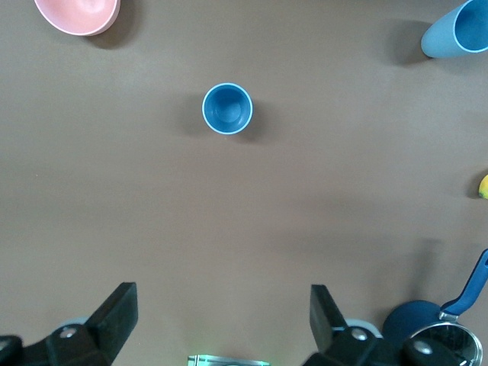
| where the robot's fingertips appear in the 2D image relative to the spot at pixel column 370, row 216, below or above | below |
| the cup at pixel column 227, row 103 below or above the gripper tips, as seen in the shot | above |
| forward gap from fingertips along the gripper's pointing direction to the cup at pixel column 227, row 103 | 0.42m |
